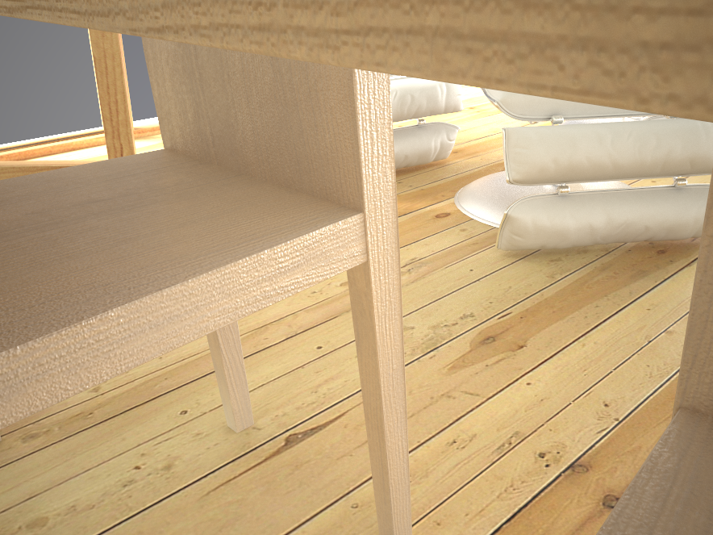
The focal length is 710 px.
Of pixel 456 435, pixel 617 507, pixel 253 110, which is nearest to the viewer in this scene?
pixel 617 507

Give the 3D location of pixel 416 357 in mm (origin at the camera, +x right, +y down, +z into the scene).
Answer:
(105, 158, 1258)

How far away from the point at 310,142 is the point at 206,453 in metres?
0.55

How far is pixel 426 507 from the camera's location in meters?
0.92

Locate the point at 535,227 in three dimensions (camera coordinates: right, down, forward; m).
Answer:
(0.40, -0.09, 1.59)

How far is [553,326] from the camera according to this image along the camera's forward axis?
53.4 inches

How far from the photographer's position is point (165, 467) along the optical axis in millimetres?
999

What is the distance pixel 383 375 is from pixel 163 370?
0.61m

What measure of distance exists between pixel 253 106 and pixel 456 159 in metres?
1.81

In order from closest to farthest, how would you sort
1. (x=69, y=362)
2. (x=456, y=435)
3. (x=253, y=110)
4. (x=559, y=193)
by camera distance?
(x=69, y=362) → (x=253, y=110) → (x=456, y=435) → (x=559, y=193)

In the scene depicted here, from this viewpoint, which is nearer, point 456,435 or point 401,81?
point 456,435

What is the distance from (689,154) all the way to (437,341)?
74cm

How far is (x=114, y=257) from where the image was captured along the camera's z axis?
0.56 m

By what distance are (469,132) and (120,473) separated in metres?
2.13

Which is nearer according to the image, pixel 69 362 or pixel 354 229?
pixel 69 362

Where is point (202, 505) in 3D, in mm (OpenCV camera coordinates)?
(-199, 307, 930)

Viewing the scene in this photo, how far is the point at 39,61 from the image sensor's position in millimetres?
2012

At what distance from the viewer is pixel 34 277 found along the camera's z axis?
0.53 m

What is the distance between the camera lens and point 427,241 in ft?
5.77

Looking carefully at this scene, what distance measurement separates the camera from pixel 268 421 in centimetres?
109

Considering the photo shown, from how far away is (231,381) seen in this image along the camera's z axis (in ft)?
3.38

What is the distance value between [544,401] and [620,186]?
104 cm

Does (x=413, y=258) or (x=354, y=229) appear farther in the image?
(x=413, y=258)
